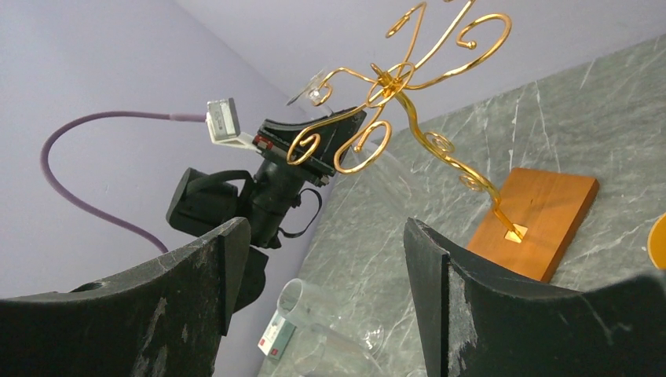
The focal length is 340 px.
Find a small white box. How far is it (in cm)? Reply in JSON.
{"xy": [276, 337], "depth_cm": 71.8}
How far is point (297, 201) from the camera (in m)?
0.42
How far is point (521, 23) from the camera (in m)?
0.57
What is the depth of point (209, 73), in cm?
81.7
